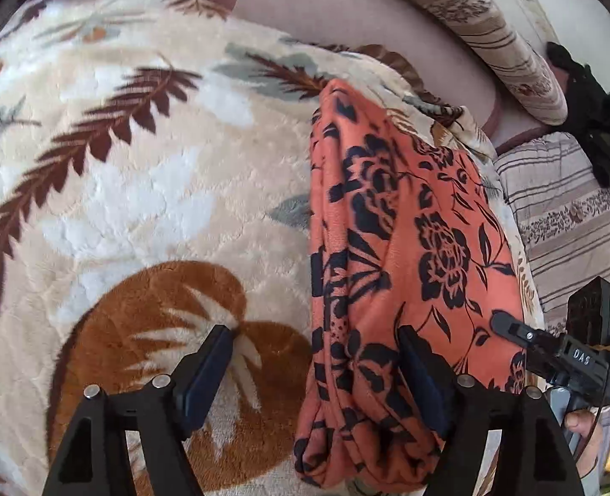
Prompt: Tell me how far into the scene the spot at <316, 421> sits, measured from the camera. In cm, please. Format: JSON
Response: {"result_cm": 9.6}

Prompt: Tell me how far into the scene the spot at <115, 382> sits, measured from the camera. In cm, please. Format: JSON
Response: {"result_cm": 7.6}

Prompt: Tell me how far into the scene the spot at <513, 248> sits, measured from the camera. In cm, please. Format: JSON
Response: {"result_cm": 34.9}

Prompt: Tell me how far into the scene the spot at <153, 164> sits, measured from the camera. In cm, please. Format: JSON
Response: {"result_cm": 12.4}

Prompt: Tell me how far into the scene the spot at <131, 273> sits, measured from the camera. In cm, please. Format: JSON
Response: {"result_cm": 9.9}

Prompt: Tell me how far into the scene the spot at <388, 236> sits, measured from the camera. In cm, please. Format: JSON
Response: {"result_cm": 11.3}

